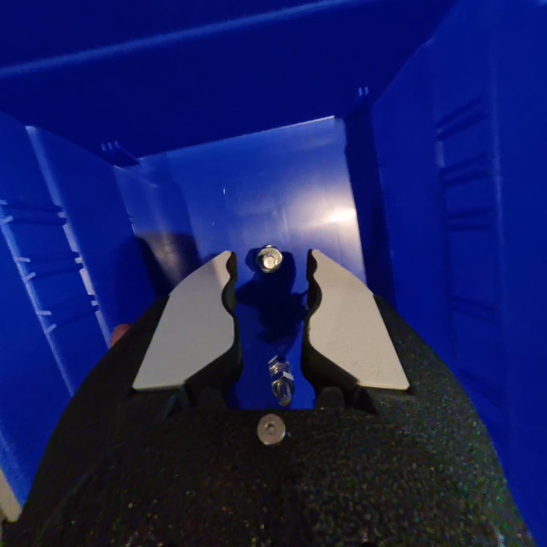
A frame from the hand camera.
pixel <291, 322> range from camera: 7.2 inches.
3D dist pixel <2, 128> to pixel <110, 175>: 2.2 inches.
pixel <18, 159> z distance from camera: 3.9 inches.
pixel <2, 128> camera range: 3.8 inches.
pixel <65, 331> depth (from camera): 4.2 inches.
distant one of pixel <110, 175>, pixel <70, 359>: Pixel <110, 175>.
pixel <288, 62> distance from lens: 4.1 inches.
